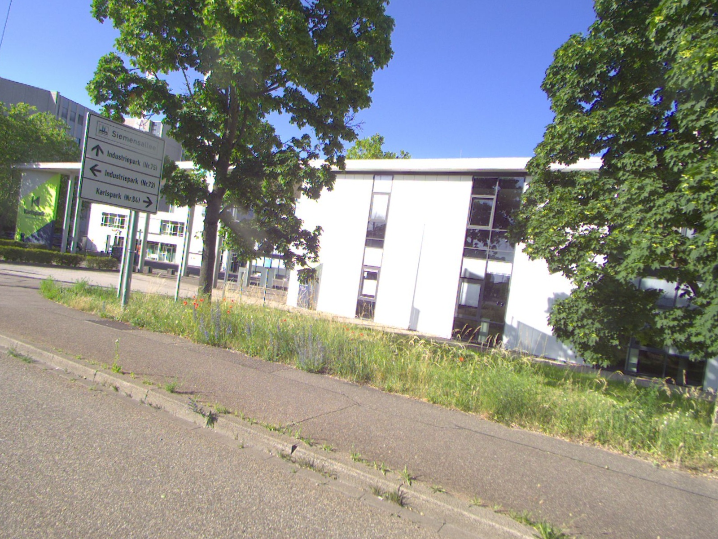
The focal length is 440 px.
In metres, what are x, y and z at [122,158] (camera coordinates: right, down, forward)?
(-5.38, -2.41, 9.95)

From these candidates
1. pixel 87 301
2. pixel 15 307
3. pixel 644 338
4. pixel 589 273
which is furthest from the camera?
pixel 87 301

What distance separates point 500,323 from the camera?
2361 cm

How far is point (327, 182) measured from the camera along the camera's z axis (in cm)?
1165

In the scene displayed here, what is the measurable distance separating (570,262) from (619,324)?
1.59 metres

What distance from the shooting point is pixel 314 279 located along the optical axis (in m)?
14.1

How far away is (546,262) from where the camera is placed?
8.46 m

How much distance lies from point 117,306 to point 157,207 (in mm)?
4076

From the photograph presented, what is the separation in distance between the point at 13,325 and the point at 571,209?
10.3 meters

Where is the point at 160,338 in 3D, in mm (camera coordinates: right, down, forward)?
(-3702, 1245, 8088)

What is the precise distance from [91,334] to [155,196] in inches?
166

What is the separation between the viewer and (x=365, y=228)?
24180 millimetres

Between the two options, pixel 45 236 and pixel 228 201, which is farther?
pixel 45 236

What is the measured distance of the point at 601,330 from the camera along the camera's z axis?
26.8 ft

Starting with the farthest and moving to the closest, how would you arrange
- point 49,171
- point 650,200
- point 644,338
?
point 49,171 > point 644,338 > point 650,200

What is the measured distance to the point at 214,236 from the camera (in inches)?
522

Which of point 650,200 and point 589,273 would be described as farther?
point 650,200

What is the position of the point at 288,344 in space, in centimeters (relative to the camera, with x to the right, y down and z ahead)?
(-126, 129, 784)

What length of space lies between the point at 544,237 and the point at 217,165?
913cm

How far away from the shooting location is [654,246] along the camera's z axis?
7.41m

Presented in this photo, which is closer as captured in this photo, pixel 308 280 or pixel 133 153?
pixel 133 153

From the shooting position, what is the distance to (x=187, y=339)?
8.36 meters

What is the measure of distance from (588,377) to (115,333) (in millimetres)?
14055
